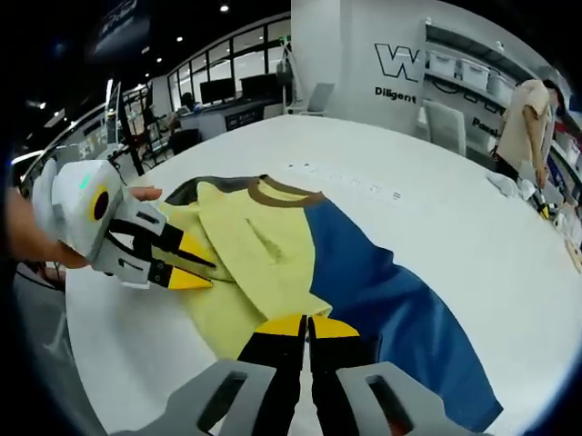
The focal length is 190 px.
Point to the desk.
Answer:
(473, 227)

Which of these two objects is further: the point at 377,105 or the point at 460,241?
the point at 377,105

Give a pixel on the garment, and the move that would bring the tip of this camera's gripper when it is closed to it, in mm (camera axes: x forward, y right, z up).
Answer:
[300,254], offset (89, -12, 24)

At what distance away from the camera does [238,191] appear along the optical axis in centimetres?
33.1

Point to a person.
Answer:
[523, 118]

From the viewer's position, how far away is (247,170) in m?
0.402

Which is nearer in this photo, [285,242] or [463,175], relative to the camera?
[285,242]

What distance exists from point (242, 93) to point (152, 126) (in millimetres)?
2506

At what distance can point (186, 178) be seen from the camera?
401 mm

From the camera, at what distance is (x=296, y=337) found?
77 mm

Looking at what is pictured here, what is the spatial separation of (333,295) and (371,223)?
133 mm

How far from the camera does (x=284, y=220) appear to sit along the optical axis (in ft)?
0.872

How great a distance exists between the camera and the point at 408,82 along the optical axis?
149.9 cm

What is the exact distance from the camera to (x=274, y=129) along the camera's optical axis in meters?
0.675

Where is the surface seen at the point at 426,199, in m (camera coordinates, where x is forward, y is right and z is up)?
(0.312, 0.243, 0.054)

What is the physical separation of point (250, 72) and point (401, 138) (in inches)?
152.40

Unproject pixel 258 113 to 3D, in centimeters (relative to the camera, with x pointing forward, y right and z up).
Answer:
(203.6, -52.6, 140.1)

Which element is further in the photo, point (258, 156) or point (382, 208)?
point (258, 156)

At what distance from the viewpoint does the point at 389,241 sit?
0.782ft

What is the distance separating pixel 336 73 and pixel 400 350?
2.513m
